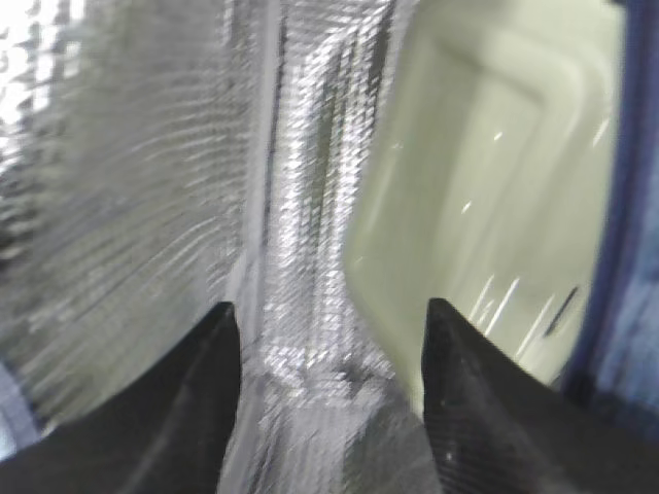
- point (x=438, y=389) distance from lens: 10.7 centimetres.
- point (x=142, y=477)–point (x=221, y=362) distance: 4.1 centimetres.
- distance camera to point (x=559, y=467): 6.0 centimetres.
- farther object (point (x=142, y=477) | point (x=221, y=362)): Point (x=221, y=362).
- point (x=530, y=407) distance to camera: 7.6 centimetres.
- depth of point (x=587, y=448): 6.5 centimetres.
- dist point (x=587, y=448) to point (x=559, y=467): 0.7 centimetres.
